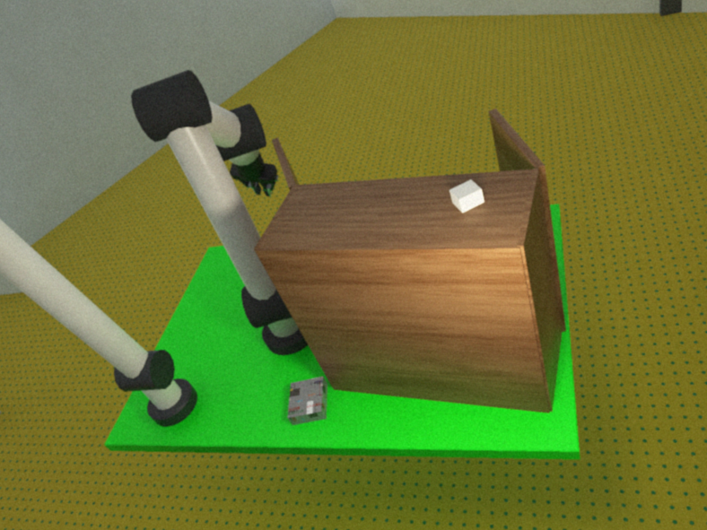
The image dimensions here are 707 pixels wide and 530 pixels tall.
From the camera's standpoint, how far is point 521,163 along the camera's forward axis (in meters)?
0.96

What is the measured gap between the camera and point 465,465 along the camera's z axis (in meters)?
1.71

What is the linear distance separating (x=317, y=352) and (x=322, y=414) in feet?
0.41

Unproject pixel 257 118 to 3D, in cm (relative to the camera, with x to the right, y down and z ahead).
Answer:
(-20.6, -31.6, 128.3)

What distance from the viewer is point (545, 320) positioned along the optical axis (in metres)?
0.95

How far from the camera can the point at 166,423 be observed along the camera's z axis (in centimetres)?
126.7

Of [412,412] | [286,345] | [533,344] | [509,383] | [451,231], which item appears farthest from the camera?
[286,345]

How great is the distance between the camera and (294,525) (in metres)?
1.74

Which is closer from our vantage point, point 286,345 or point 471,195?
point 471,195

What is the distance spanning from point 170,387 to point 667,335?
1447 millimetres

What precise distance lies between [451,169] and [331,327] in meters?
1.90

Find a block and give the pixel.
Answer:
(466, 195)

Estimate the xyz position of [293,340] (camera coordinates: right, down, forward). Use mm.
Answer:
(-131, 165, 1300)

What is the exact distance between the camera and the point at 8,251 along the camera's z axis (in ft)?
3.05

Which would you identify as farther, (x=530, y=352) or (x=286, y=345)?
(x=286, y=345)

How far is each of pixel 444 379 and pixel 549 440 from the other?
19.8 centimetres

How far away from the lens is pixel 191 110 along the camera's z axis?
1013 millimetres

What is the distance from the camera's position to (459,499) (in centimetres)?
164.0

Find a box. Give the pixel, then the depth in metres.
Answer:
(308, 401), 1.172 metres
